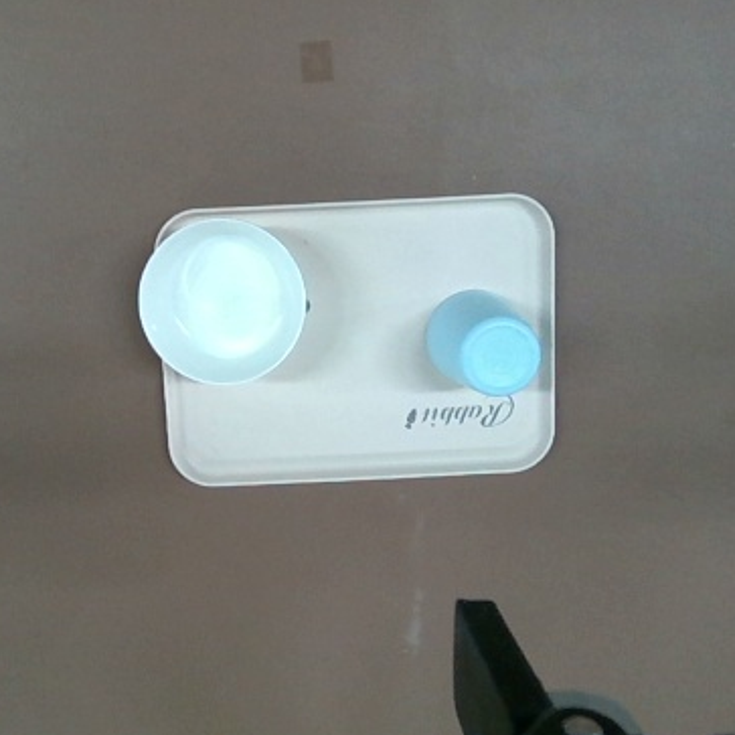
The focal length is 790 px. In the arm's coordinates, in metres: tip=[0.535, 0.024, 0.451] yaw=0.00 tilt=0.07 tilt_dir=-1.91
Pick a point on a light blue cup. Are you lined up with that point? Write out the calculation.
Light blue cup: at (482, 347)
Spot straight below the gripper: (276, 313)
Error right in the picture ≈ 0.140 m
Error up in the picture ≈ -0.018 m
Picture right, in the arm's axes = (cos(yaw), sin(yaw)) = (cos(0.00), sin(0.00)) = (1.000, 0.000)
Picture up, in the arm's axes = (-sin(yaw), cos(yaw)) = (0.000, 1.000)
Move = error right × picture right + error up × picture up = 0.140 × (1.000, 0.000) + (-0.018) × (0.000, 1.000) = (0.140, -0.018) m
Target = tip + move = (0.535, 0.024) + (0.140, -0.018) = (0.675, 0.006) m
Length of the move = √(0.140² + (-0.018)²) = 0.141 m
Lined up (within 0.02 m)? 0.141 ≥ 0.02, so no
